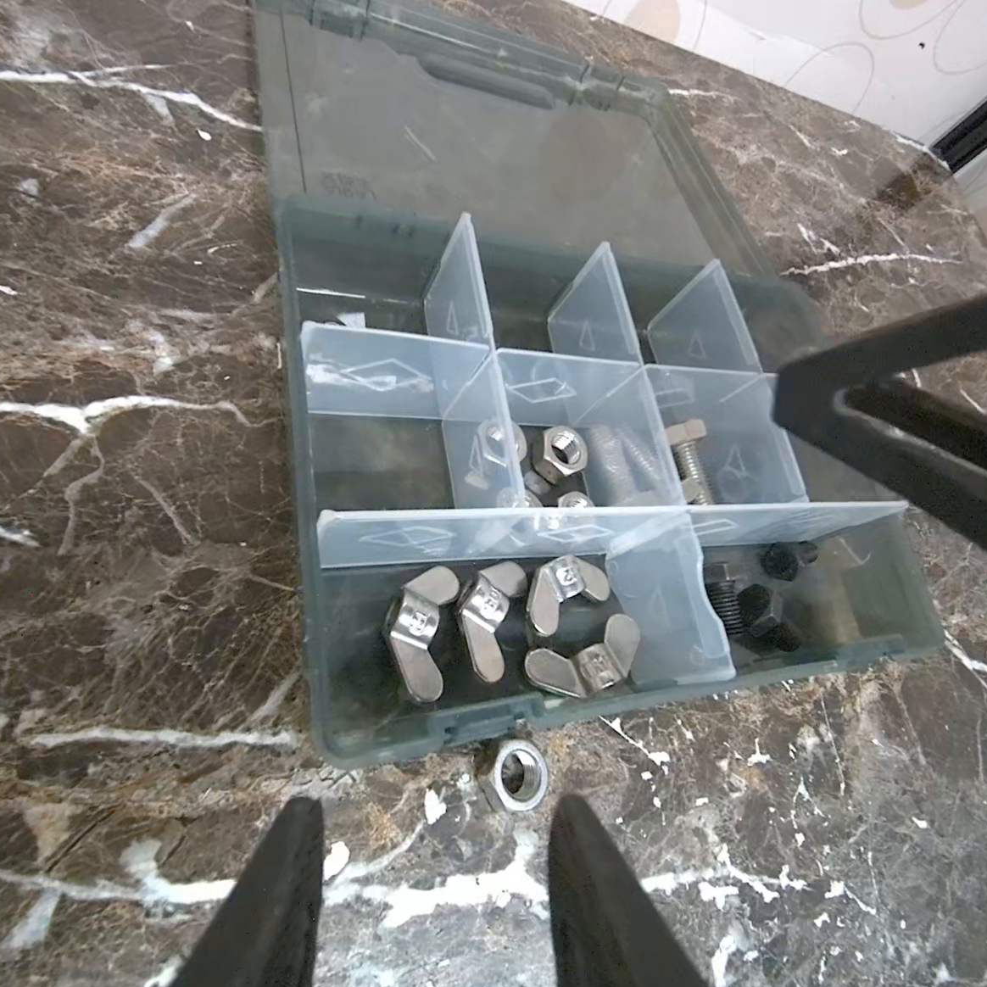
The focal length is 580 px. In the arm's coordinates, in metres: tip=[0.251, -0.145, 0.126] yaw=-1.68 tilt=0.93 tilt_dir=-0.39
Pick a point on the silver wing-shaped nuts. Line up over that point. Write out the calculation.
Silver wing-shaped nuts: pixel (486, 647)
Going straight down, the gripper lands at: (307, 808)
Offset right in the image ~ 0.061 m
Offset up in the image ~ 0.052 m
Image right, in the arm's axes = (cos(yaw), sin(yaw)) = (cos(-1.68), sin(-1.68)) = (-0.109, -0.994)
Image up, in the arm's axes = (-sin(yaw), cos(yaw)) = (0.994, -0.109)
Move = offset right * image right + offset up * image up = 0.061 * (-0.109, -0.994) + 0.052 * (0.994, -0.109) = (0.045, -0.066) m
Target = tip + move = (0.251, -0.145) + (0.045, -0.066) = (0.296, -0.211) m
Distance to move = sqrt(0.045**2 + (-0.066)**2) = 0.080 m
Lined up already (within 0.02 m)? 0.080 >= 0.02, so no
